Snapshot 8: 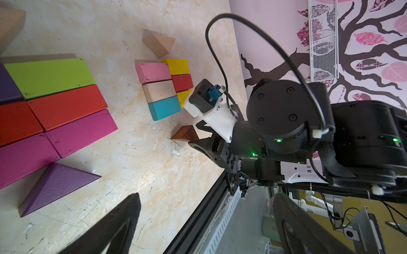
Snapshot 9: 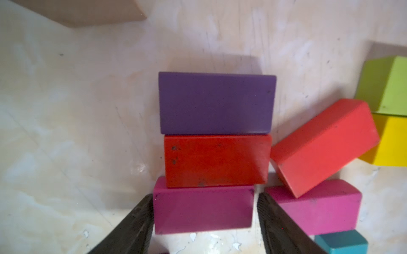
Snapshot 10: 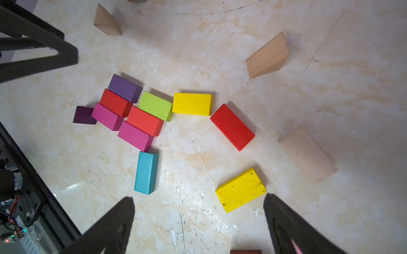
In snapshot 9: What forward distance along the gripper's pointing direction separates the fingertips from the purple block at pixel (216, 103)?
0.3 in
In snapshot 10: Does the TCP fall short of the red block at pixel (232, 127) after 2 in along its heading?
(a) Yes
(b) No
(a)
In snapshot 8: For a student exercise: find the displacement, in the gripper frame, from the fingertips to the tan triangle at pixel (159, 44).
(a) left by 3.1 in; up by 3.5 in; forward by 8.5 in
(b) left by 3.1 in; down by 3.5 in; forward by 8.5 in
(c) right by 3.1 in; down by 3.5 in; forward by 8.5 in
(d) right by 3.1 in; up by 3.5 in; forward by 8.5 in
(a)
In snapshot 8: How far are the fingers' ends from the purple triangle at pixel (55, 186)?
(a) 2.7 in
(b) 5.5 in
(b)
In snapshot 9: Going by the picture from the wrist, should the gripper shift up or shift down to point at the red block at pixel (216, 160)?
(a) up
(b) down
(a)
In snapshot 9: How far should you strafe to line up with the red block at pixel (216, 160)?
right by 0.3 in
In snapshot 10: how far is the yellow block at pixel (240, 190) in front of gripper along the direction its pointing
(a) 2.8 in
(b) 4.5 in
(a)
